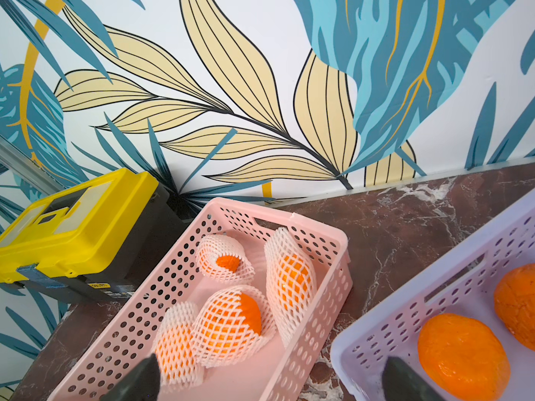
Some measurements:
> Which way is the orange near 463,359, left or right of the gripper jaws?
right
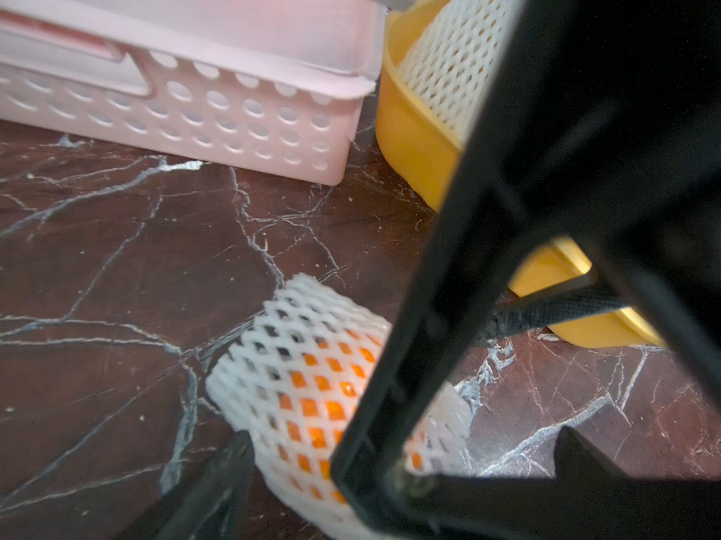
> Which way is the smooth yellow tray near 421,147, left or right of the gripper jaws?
right
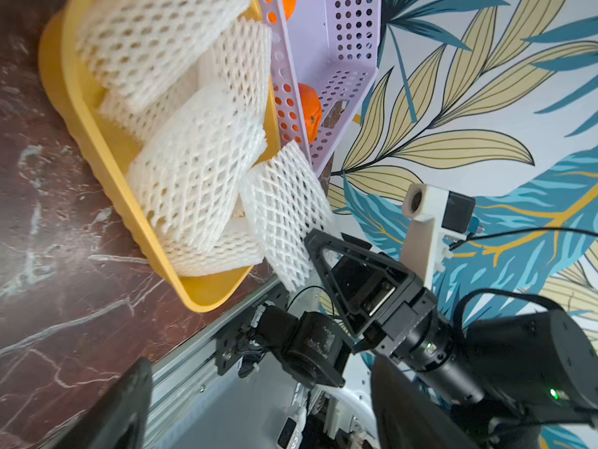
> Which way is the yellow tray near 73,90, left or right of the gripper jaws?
left
